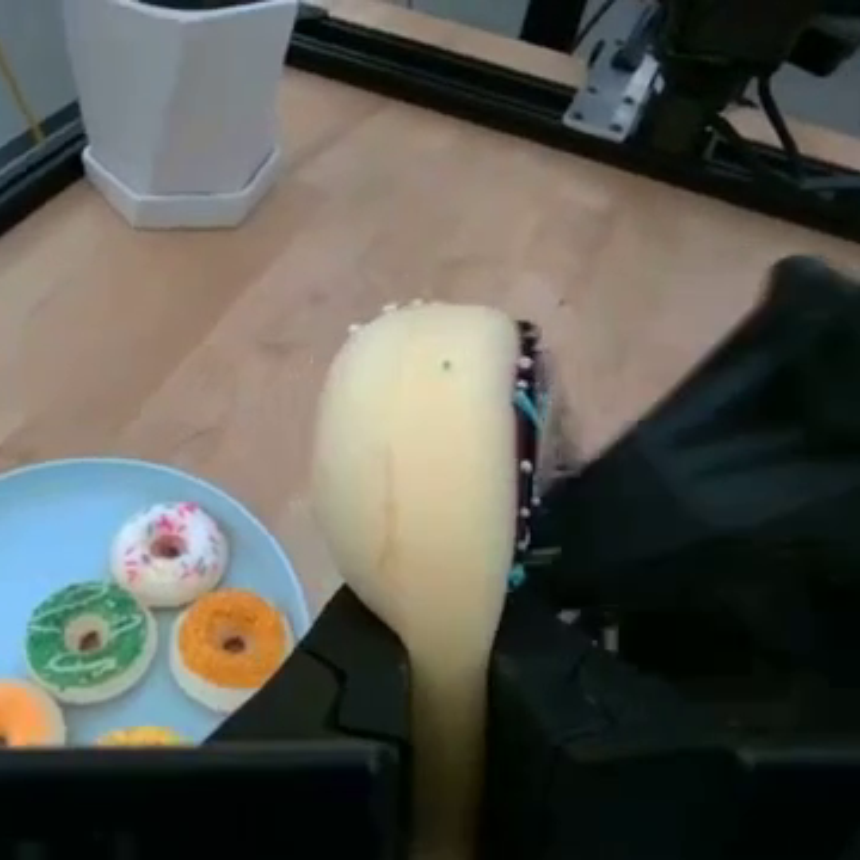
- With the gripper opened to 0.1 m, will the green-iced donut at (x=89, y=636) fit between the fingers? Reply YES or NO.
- YES
